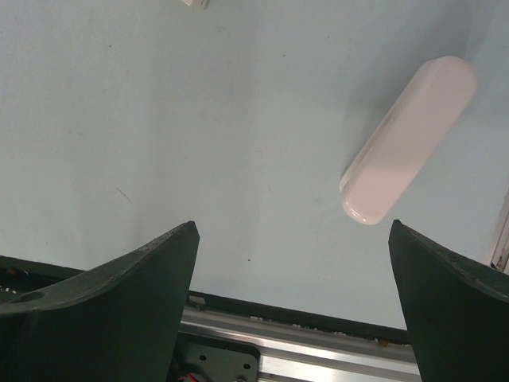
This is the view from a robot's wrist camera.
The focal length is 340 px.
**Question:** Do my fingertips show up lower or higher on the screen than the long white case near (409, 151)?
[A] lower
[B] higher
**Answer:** [A]

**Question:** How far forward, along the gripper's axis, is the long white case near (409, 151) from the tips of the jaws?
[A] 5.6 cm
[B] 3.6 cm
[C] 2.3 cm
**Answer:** [A]

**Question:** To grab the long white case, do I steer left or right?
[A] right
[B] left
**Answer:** [A]

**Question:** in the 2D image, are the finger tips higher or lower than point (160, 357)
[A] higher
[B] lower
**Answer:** [A]

